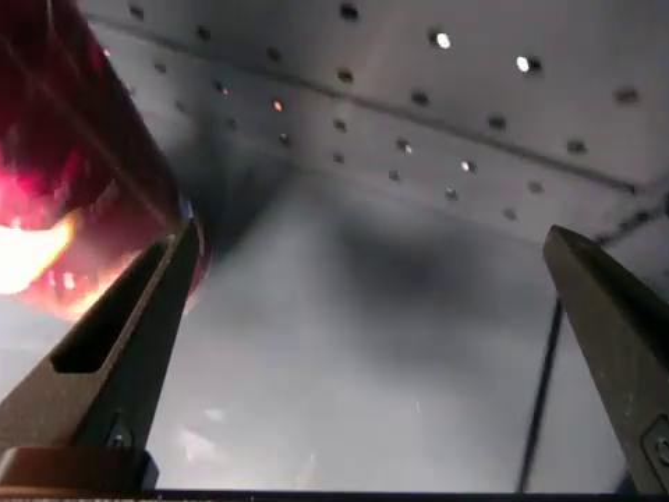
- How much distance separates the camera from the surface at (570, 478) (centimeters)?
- 18.6 cm
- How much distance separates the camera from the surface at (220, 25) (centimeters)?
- 17.2 cm
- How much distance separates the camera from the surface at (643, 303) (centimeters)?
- 8.7 cm
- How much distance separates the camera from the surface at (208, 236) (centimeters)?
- 22.3 cm
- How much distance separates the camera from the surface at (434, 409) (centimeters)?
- 19.7 cm
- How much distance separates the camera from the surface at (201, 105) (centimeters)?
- 22.4 cm
